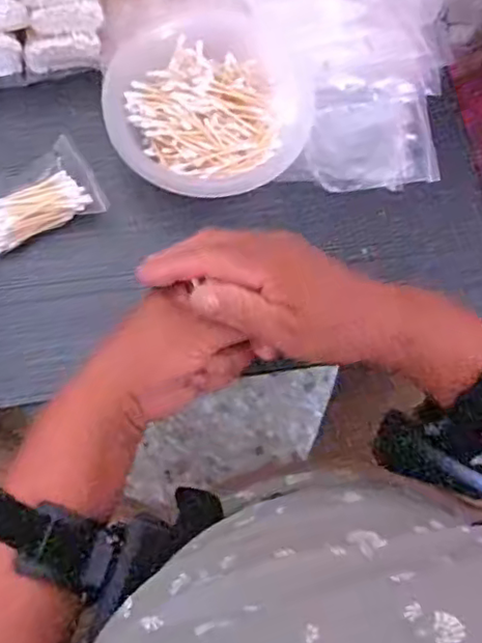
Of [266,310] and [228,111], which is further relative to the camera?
[228,111]

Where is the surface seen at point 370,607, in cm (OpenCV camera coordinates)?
(5.1, 11.3, 26.3)

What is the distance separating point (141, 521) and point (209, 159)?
11.18 inches

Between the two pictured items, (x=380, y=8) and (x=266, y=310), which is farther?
(x=380, y=8)

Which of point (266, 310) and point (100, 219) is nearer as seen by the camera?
point (266, 310)

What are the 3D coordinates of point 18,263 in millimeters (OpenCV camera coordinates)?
(-184, -48, 509)

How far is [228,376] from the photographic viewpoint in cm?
39.6

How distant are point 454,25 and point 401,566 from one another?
660 millimetres

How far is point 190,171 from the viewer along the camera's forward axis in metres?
0.507

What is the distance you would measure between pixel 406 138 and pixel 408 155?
0.016m

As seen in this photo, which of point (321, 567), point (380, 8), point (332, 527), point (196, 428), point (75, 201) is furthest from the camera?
point (196, 428)

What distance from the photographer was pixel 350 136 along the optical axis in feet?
1.807

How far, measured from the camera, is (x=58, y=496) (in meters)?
0.346

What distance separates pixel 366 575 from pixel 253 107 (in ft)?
1.227

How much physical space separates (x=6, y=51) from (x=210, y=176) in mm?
213

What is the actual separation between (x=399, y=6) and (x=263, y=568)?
50.1 centimetres

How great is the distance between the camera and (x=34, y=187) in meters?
0.500

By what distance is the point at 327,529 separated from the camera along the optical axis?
13.26 inches

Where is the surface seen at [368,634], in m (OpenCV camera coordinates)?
(0.048, 0.118, 0.252)

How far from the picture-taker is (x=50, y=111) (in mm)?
545

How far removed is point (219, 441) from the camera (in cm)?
97.7

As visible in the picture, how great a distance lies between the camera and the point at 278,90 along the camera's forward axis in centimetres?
51.9

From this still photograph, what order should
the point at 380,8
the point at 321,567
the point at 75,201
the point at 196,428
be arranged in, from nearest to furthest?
the point at 321,567
the point at 75,201
the point at 380,8
the point at 196,428
